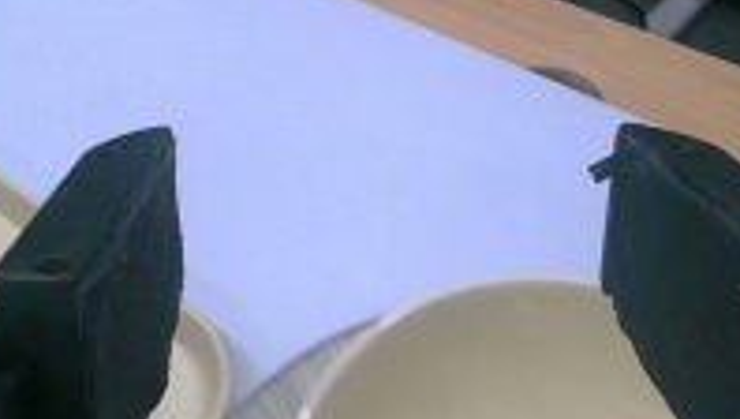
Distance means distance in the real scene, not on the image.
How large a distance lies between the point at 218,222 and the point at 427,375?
131 millimetres

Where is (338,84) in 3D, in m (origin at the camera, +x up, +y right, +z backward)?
(0.057, -0.015, -0.363)

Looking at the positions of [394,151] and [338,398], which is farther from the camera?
[394,151]

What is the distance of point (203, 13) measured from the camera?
396mm

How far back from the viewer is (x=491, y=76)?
37.1 centimetres

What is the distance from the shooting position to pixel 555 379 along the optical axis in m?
0.211

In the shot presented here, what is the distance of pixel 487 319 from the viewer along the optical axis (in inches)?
7.83

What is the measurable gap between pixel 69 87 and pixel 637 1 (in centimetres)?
145.6

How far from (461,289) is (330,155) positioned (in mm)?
148

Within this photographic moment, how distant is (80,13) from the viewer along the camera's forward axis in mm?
390

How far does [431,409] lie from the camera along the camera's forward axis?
0.659ft

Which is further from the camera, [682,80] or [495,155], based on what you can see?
[682,80]

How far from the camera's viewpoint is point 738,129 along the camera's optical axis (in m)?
0.383

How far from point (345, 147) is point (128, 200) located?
25.5 centimetres

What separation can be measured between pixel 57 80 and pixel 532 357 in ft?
0.820

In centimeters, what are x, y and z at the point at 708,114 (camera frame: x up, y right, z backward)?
(4.6, 15.8, -38.9)

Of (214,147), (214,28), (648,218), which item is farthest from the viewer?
(214,28)

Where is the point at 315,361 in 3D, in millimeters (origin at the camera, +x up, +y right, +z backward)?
(-42, -16, -230)

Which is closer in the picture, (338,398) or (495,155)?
(338,398)

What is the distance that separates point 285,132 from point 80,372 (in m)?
0.274

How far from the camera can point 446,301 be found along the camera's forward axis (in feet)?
0.630

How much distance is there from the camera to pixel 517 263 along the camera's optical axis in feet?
0.979

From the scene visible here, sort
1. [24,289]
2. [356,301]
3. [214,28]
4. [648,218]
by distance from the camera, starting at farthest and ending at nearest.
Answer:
[214,28], [356,301], [648,218], [24,289]
